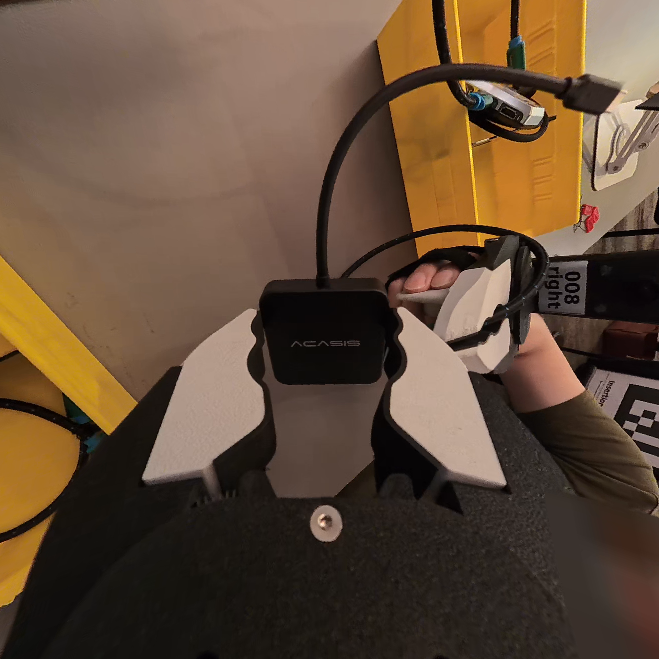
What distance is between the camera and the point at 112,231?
8.84 inches

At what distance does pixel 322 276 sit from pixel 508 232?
0.628 feet

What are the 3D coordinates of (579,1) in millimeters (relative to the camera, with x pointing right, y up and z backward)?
(267, 350, -295)

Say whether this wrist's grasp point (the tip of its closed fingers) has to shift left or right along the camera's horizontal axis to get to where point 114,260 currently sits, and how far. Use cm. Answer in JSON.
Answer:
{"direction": "left", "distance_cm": 17.7}

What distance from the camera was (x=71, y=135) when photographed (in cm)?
20.3

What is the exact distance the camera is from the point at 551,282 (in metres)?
0.213

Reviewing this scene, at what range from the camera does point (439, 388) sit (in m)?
0.083

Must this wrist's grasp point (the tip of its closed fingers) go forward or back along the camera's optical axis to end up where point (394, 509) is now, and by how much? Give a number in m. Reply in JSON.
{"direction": "back", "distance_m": 0.092}

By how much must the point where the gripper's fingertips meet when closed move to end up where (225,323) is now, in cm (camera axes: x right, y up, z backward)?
(-10.5, -0.2, -13.8)

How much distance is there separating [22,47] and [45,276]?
5.89 inches

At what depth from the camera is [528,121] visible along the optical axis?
254 mm

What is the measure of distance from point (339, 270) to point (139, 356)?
0.732ft

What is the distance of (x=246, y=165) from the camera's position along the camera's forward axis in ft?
0.862

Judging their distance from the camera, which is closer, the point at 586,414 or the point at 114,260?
the point at 114,260

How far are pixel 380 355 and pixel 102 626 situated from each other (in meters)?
0.124

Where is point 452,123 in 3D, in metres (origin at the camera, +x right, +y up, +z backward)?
(0.117, 0.196, -0.263)

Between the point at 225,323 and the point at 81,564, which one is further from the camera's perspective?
the point at 225,323

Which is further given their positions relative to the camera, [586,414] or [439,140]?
[586,414]

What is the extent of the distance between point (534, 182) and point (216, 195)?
1.421 ft

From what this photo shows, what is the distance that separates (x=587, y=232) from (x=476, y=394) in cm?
86.8

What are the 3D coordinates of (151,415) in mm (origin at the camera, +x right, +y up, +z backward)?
(-47, -23, -73)

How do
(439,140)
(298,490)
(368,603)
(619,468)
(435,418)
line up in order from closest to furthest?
(368,603) < (435,418) < (439,140) < (298,490) < (619,468)

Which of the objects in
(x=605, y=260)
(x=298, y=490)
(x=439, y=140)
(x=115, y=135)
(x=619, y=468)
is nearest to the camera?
(x=605, y=260)

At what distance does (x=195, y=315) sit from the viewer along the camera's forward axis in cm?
26.7

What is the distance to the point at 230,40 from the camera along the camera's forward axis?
0.237 m

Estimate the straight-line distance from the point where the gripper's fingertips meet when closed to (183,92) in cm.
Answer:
23.9

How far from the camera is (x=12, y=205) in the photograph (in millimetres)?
195
